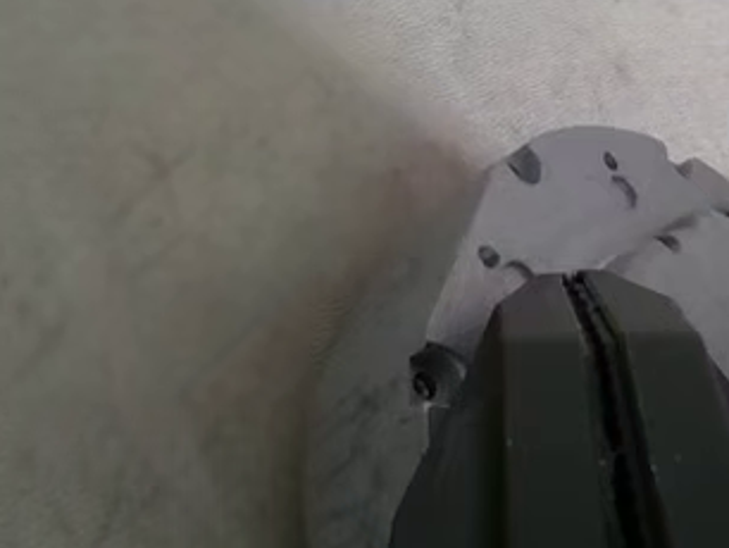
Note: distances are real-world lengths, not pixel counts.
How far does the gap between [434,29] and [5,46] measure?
0.07m

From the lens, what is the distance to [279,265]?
12.8cm

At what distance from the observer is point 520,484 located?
0.06 meters

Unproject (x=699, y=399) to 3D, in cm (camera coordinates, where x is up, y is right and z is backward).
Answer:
(-1.0, 2.6, -7.0)

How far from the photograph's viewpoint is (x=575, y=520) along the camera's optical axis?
6.1cm

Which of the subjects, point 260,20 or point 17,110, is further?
point 260,20

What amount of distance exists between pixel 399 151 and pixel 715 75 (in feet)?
0.38

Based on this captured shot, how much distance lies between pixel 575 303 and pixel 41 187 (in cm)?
6.4

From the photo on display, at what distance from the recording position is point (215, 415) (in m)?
0.11

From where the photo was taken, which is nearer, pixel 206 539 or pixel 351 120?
pixel 206 539

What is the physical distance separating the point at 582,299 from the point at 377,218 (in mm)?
54

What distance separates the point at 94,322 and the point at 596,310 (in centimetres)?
5.7

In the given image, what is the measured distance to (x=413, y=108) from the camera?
15.5cm

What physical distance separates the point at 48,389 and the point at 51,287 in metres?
0.01

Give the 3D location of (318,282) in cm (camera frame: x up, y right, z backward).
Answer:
(-0.1, -0.6, -13.0)

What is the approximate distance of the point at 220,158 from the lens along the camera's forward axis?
0.13m

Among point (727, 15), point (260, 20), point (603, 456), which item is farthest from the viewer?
point (727, 15)

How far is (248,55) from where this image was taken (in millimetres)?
140

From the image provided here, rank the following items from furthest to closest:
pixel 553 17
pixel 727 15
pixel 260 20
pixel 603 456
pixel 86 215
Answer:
pixel 727 15 > pixel 553 17 > pixel 260 20 > pixel 86 215 > pixel 603 456

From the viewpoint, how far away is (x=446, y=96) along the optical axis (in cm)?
16.1

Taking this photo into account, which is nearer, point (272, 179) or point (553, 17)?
point (272, 179)

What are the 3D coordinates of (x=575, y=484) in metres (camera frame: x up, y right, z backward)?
(-0.014, 0.014, -0.063)

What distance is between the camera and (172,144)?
0.414ft
